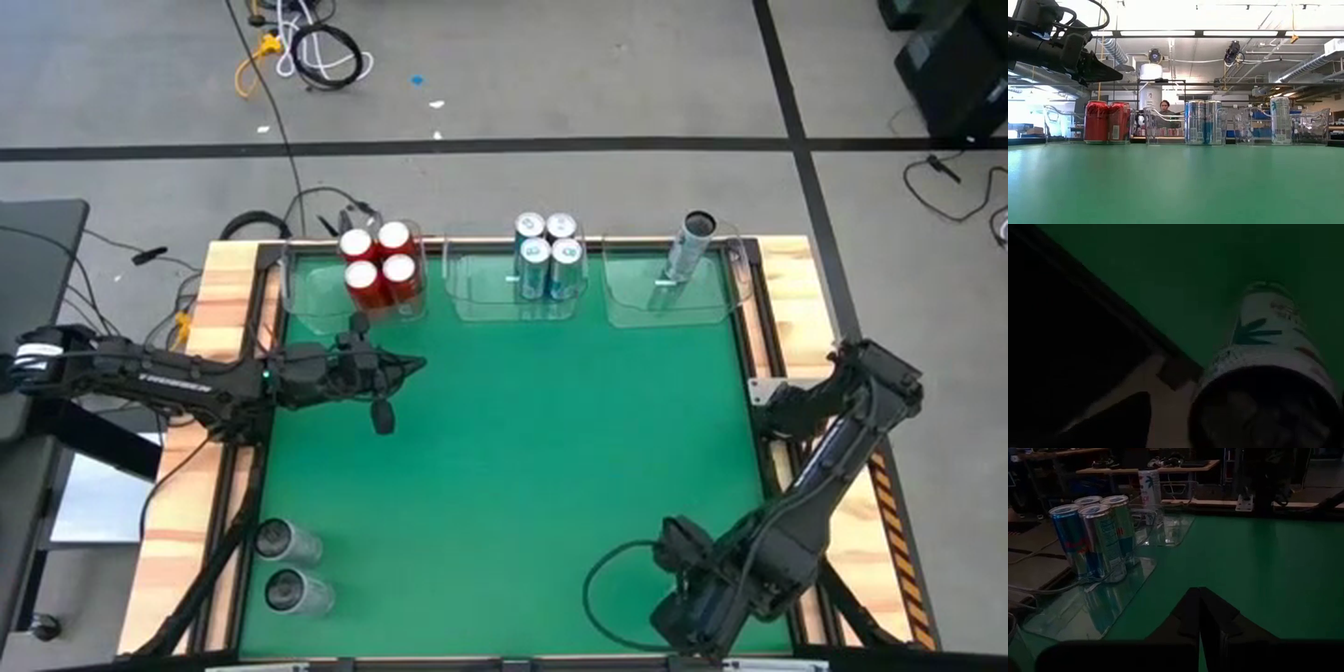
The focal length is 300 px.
Give the up/down error between the gripper's forward axis and the silver soda can near (1267, 380), measured in the wrist camera view. (in cm) Digits only. Positive means up.
=> 0.8
Which way, and how far, should the hand shift sideways to be centered on the silver soda can near (1267, 380)? (in cm) Digits only. Use signs: + is right.
=> 0.8
